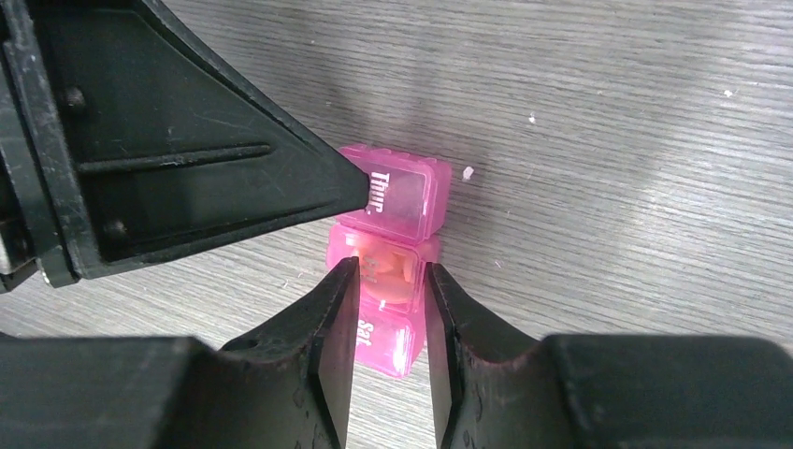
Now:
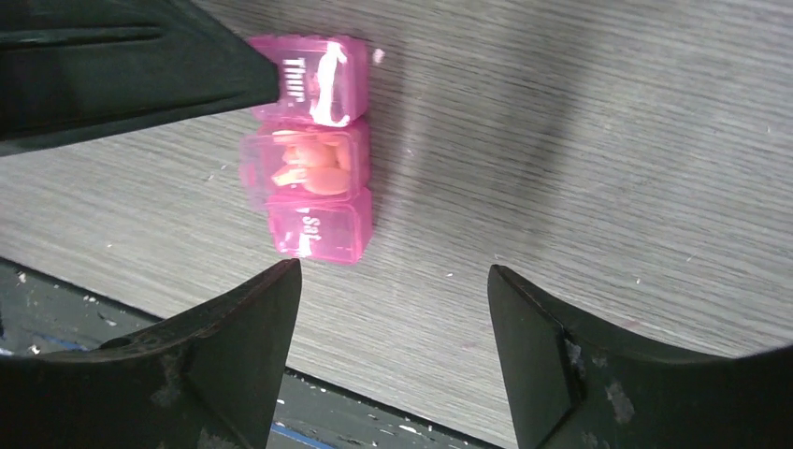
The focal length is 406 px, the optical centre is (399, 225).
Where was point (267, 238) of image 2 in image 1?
hidden
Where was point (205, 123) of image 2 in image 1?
[286, 233]
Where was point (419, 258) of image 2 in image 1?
hidden
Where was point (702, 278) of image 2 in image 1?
out of view
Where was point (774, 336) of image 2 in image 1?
out of view
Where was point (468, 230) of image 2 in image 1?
hidden
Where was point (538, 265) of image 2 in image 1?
hidden
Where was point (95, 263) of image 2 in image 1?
hidden
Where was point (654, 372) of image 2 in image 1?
on the gripper
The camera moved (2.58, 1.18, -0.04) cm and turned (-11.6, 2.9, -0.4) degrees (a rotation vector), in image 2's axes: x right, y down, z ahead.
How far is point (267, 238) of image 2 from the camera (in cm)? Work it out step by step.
Match in image 1: hidden, so can't triangulate
Depth ≈ 20.3 cm
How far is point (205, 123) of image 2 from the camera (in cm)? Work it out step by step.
Match in image 1: (286, 233)
Lens distortion: small
Corrected for the turn = (286, 233) rotated by (11.6, -2.9, 0.4) degrees = (262, 149)
Parallax in x = 262 − 205 = 57 px
Pixels from centre = 262 − 399 = -137 px
Depth = (focal length × move right − pixels from centre × move ahead) ÷ parallax = (406 × 2.58 − (-137) × (-0.04)) ÷ 57 = (1047.48 − 5.48) ÷ 57 = 1042 ÷ 57 = 18.3 cm
